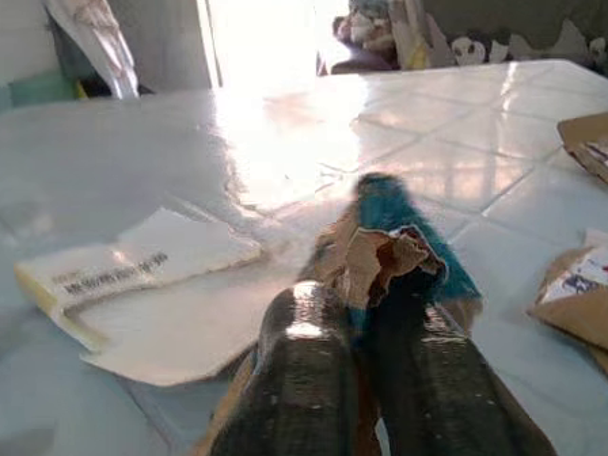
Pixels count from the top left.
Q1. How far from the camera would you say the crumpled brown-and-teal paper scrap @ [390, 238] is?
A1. Estimated at 9.0 cm.

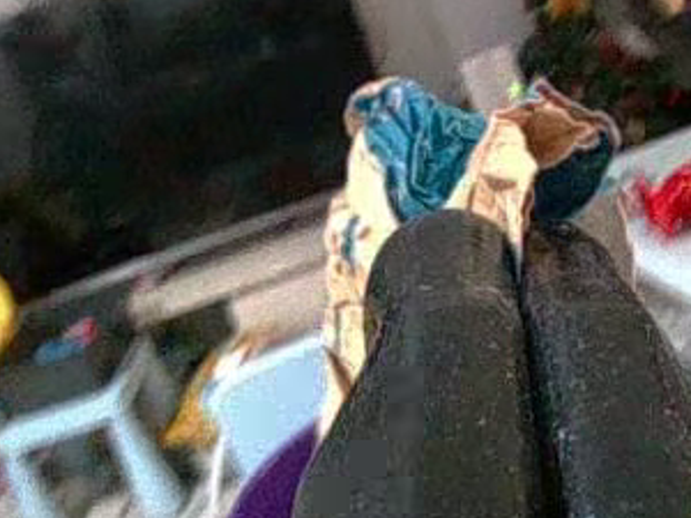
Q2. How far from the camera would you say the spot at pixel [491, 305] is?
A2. Estimated at 7.5 cm.

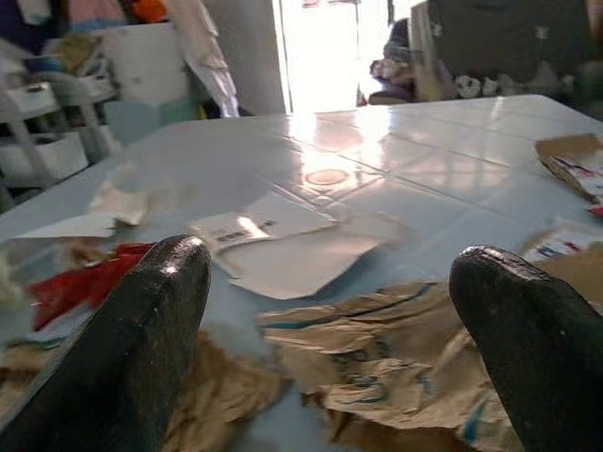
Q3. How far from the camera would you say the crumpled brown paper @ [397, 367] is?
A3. Estimated at 16.0 cm.

